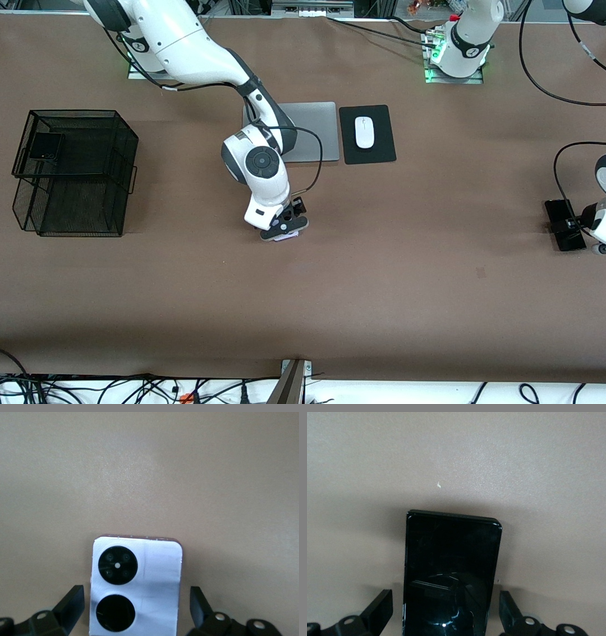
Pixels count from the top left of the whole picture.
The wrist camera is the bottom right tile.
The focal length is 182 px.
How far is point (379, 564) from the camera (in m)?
0.16
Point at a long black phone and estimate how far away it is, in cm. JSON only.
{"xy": [449, 575], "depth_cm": 13.4}
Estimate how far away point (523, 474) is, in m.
0.14
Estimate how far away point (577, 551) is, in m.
0.14
